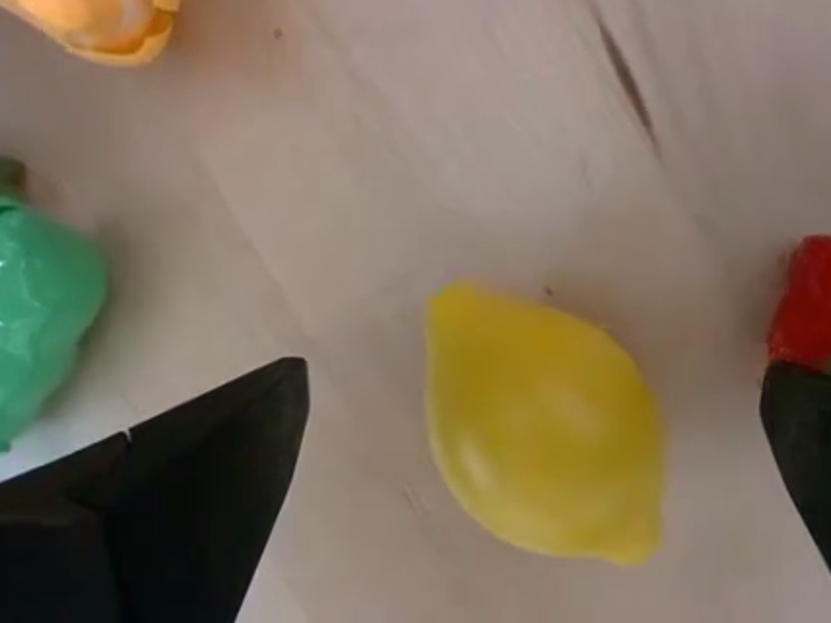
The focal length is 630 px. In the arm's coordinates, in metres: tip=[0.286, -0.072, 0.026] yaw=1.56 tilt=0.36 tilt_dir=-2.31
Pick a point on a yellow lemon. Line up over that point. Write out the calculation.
Yellow lemon: pixel (546, 431)
Where the gripper would land: (539, 389)
Gap right in the picture: about 0.003 m
Gap up in the picture: about -0.004 m
Picture right, in the arm's axes = (cos(yaw), sin(yaw)) = (cos(1.56), sin(1.56)) = (0.011, 1.000)
Picture up, in the arm's axes = (-sin(yaw), cos(yaw)) = (-1.000, 0.011)
Move = gap right * picture right + gap up * picture up = 0.003 * (0.011, 1.000) + (-0.004) * (-1.000, 0.011) = (0.004, 0.003) m
Target = tip + move = (0.286, -0.072) + (0.004, 0.003) = (0.290, -0.069) m
Distance to move = sqrt(0.004^2 + 0.003^2) = 0.005 m
Lined up already (within 0.02 m)? 0.005 < 0.02, so yes
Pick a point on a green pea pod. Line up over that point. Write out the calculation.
Green pea pod: pixel (33, 280)
Where the gripper would land: (539, 389)
Gap right in the picture: about -0.115 m
Gap up in the picture: about 0.016 m
Picture right, in the arm's axes = (cos(yaw), sin(yaw)) = (cos(1.56), sin(1.56)) = (0.011, 1.000)
Picture up, in the arm's axes = (-sin(yaw), cos(yaw)) = (-1.000, 0.011)
Move = gap right * picture right + gap up * picture up = -0.115 * (0.011, 1.000) + 0.016 * (-1.000, 0.011) = (-0.017, -0.115) m
Target = tip + move = (0.286, -0.072) + (-0.017, -0.115) = (0.269, -0.187) m
Distance to move = sqrt((-0.017)^2 + (-0.115)^2) = 0.116 m
Lined up already (within 0.02 m)? 0.116 >= 0.02, so no
